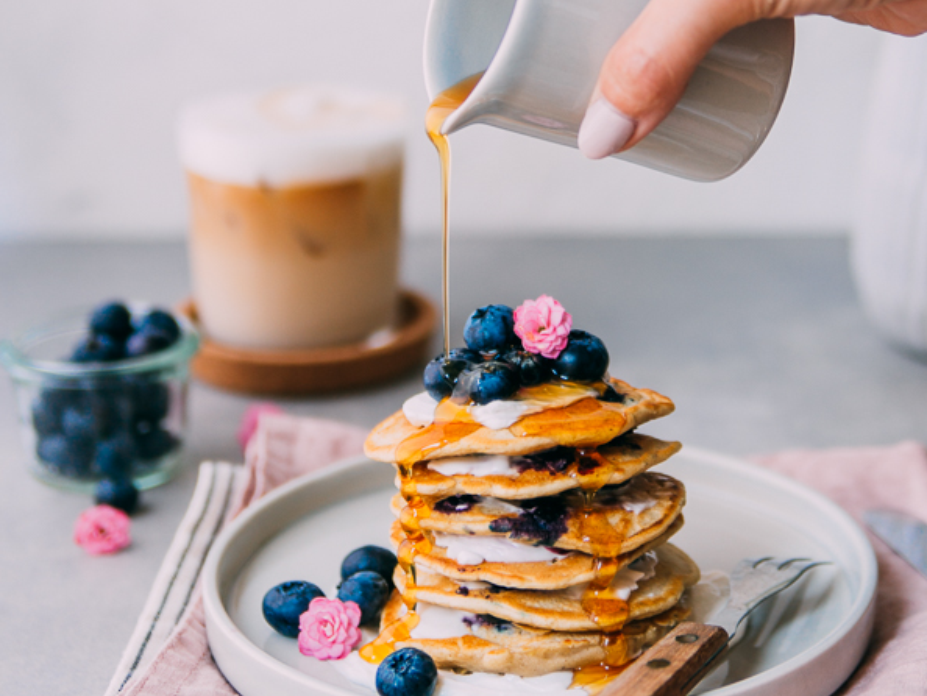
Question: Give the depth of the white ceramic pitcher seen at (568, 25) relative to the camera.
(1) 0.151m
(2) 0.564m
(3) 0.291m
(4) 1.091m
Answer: 2

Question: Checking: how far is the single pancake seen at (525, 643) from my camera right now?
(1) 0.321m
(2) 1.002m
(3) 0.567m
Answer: 3

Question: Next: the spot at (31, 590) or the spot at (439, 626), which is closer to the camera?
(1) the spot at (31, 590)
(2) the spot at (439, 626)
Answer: 2

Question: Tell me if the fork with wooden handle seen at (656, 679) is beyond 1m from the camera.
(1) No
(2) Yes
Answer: 1

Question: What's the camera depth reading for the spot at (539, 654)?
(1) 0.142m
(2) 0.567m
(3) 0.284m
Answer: 2

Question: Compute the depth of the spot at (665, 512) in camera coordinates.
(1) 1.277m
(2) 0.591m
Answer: 2

